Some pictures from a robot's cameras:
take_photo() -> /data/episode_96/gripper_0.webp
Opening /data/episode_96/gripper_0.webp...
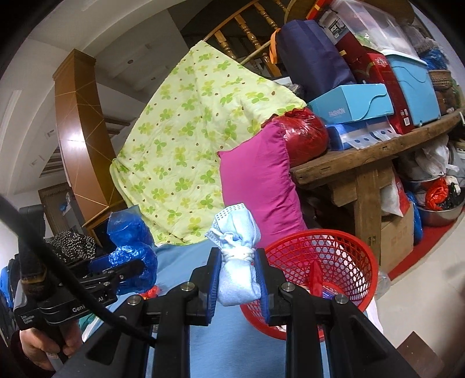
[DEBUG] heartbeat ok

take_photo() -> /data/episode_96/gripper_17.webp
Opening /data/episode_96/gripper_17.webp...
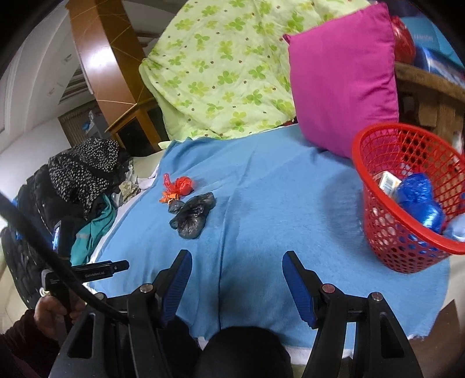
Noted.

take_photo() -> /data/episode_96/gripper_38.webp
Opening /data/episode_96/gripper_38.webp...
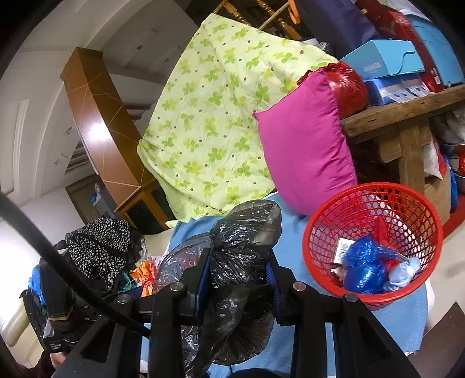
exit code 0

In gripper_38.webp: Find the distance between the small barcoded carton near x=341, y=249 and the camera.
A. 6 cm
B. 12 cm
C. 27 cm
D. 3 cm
C
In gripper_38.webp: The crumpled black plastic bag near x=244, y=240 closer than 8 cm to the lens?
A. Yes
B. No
B
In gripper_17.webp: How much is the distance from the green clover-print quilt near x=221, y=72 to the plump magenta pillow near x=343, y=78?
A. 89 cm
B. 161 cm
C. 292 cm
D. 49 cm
A
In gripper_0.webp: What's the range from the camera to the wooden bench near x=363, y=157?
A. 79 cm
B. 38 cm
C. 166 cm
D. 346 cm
B
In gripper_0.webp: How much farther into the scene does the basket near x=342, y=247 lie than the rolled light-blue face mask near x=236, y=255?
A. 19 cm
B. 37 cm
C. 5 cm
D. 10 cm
A
